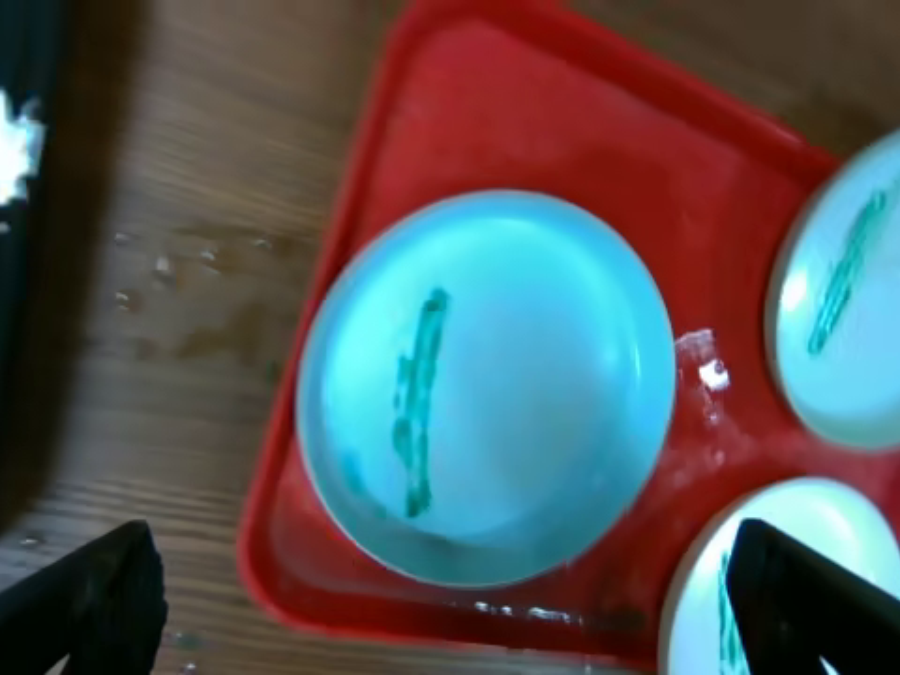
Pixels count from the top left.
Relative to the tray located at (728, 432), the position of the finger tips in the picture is lower.
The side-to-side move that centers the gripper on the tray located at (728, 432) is 6.3 inches to the right.
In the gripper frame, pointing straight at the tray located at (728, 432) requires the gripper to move down.
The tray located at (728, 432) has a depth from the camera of 13.6 inches.
